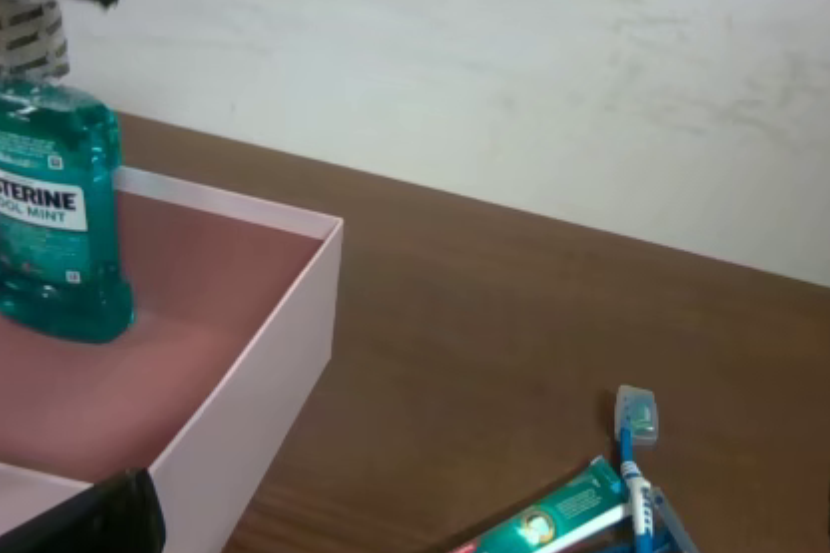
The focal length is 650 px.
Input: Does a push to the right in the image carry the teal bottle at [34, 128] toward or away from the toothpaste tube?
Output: toward
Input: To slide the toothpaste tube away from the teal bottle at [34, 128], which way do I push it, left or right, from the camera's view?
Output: right
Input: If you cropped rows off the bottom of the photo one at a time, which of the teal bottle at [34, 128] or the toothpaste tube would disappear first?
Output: the toothpaste tube
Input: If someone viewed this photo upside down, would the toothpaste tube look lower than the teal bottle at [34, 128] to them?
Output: no
